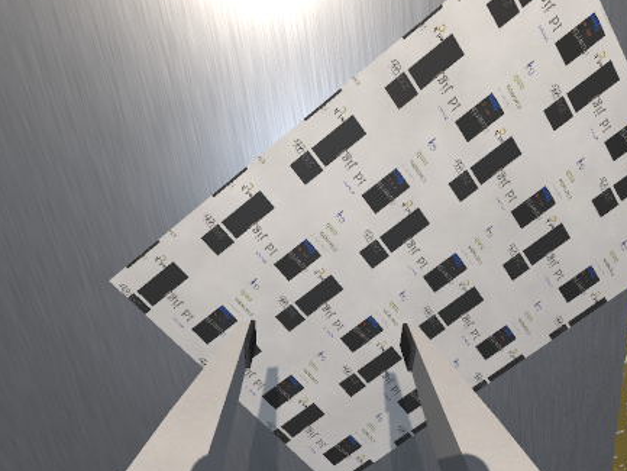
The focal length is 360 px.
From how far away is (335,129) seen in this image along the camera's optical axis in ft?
0.62

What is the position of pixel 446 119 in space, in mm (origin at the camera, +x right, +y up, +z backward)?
(72, 62, -193)

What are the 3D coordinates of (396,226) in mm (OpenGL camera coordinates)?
(48, 5, -206)

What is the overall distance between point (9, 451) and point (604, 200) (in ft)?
1.31

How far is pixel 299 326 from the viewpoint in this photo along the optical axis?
8.60 inches

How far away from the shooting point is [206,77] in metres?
0.18

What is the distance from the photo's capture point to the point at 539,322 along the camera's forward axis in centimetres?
23.0

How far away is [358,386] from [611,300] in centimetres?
17.5

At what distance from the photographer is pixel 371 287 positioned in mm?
215

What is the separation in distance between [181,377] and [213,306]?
0.05 m

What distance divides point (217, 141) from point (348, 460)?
0.23 m

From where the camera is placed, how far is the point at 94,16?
0.557 ft

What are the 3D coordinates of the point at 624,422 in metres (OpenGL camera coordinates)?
(0.230, -0.138, -0.258)

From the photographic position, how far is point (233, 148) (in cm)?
18.9

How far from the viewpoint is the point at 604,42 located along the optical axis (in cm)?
18.8

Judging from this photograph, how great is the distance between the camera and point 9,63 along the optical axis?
172 millimetres
